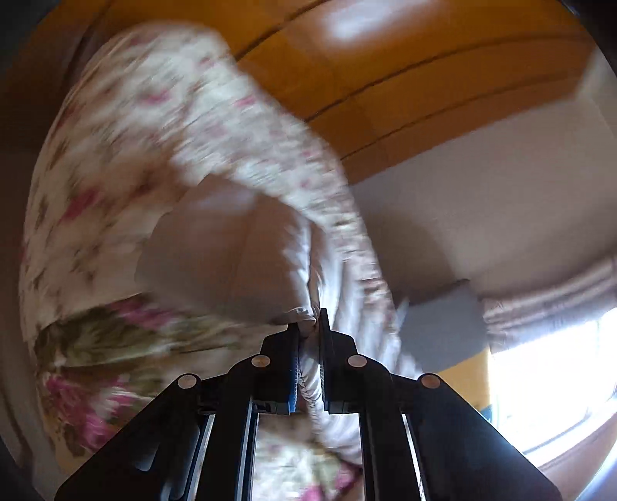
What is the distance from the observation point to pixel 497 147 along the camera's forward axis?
110.4 centimetres

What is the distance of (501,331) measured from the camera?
1029mm

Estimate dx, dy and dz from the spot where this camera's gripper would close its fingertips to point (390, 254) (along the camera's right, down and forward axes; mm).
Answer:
(528, -64, 1355)

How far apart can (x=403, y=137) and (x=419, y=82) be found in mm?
318

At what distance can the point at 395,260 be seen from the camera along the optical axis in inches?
57.67

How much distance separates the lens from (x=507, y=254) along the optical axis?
109.4cm

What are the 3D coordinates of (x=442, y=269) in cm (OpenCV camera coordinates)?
(83.0, 6.5, 132.0)

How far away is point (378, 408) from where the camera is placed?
5.5 centimetres

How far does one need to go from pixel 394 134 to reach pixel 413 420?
3.584 ft

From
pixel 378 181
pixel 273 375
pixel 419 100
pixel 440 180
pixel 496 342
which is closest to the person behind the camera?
pixel 273 375

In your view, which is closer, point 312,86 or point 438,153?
point 312,86

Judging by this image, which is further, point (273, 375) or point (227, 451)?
point (273, 375)

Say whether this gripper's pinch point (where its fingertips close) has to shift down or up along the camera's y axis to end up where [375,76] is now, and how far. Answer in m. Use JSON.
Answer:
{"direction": "up", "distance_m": 0.626}

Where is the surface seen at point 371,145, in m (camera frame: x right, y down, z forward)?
(0.279, -0.505, 0.955)

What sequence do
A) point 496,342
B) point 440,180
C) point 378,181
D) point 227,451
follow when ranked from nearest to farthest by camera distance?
point 227,451 < point 496,342 < point 440,180 < point 378,181

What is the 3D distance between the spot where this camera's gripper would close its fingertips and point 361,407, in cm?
7.3

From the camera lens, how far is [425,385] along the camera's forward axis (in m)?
0.062

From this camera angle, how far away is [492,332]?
1.065m

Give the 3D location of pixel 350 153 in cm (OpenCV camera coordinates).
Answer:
(18.6, -46.5, 97.8)

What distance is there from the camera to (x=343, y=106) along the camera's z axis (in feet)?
2.275

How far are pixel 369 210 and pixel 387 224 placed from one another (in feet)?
0.530

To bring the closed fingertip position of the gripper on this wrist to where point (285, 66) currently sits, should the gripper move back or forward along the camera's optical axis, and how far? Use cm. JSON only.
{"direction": "forward", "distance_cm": 37.1}

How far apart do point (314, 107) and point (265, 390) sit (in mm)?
813

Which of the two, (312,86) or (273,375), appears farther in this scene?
(312,86)

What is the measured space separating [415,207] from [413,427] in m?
1.596

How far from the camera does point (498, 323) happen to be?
1048 mm

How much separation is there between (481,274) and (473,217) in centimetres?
36.2
